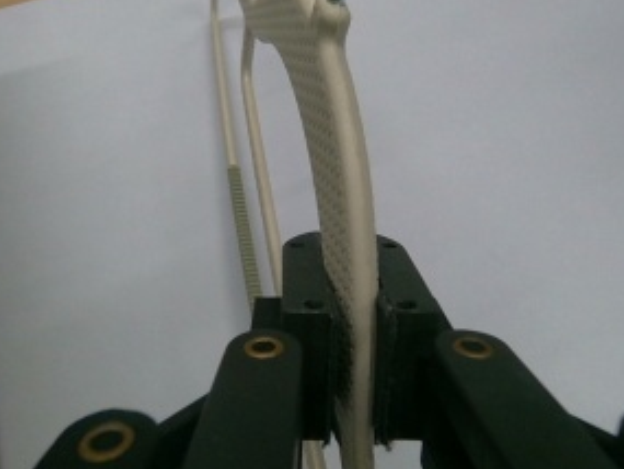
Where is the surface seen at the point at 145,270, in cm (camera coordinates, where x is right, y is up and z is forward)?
(-7.4, -1.6, 20.6)

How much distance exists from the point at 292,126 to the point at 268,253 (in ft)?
0.26

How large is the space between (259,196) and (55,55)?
16.8 centimetres

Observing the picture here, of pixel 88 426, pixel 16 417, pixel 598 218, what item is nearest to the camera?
pixel 88 426

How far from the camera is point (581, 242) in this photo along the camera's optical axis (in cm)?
21.7

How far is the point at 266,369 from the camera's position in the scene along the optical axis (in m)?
0.07

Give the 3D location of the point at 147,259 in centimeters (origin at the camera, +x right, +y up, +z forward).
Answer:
(-7.4, -1.1, 20.9)

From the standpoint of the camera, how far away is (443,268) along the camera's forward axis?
0.21 metres

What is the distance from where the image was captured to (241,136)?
24.9 centimetres

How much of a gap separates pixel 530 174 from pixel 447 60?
0.290 ft

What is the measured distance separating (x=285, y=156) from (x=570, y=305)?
144 mm

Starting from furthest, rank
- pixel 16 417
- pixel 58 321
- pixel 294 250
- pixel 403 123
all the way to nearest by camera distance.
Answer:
1. pixel 403 123
2. pixel 58 321
3. pixel 16 417
4. pixel 294 250

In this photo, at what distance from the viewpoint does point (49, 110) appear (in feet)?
0.85

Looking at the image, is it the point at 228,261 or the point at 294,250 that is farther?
the point at 228,261

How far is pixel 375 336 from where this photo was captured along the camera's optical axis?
81mm

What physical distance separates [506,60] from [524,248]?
0.13 metres

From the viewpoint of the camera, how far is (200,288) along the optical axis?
0.662 feet

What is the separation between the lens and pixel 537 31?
0.30 metres

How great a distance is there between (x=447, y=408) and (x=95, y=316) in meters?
0.17

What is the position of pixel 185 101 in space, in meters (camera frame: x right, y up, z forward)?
(-0.071, 0.073, 0.261)

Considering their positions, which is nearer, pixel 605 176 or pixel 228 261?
pixel 228 261

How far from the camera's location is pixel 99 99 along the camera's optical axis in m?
0.26

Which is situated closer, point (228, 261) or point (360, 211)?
point (360, 211)
